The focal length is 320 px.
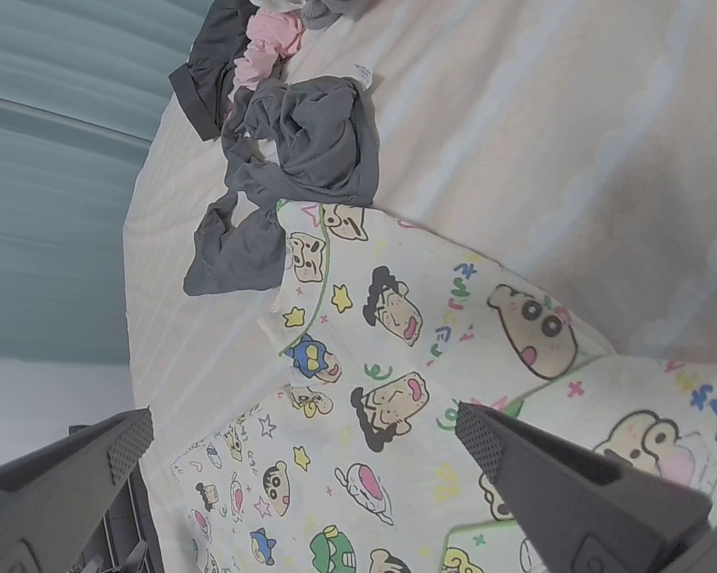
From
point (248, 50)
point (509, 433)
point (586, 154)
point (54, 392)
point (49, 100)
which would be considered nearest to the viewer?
point (509, 433)

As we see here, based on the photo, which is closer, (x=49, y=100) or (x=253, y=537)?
(x=253, y=537)

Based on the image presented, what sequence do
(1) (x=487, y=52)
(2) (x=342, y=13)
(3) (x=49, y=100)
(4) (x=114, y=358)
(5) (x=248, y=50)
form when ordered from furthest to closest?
(4) (x=114, y=358) > (3) (x=49, y=100) > (5) (x=248, y=50) > (2) (x=342, y=13) > (1) (x=487, y=52)

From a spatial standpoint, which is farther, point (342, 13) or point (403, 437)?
point (342, 13)

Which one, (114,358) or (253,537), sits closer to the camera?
(253,537)

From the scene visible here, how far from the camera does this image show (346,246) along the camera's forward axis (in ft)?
0.81

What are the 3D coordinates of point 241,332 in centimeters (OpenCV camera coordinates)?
(-13.4, 5.5, 36.1)

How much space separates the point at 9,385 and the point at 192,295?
210.1 centimetres

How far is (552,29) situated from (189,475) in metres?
0.62

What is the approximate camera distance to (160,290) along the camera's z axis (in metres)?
0.60

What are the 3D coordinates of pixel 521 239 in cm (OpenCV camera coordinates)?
(9.3, -2.4, 17.6)

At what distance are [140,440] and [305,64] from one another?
399mm

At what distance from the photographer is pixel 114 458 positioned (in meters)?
0.06

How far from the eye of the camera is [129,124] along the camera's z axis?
3.326 feet

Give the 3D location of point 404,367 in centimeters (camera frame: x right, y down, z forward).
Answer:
(3.1, 5.4, 21.6)

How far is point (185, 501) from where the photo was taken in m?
0.42

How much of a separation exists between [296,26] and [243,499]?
586 mm

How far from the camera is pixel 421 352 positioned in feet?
0.64

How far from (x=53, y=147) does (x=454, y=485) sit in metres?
1.62

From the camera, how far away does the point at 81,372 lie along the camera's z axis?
1670 millimetres

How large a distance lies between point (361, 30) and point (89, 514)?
0.39m

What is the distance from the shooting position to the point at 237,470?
33.7cm

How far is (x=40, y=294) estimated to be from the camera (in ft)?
4.10
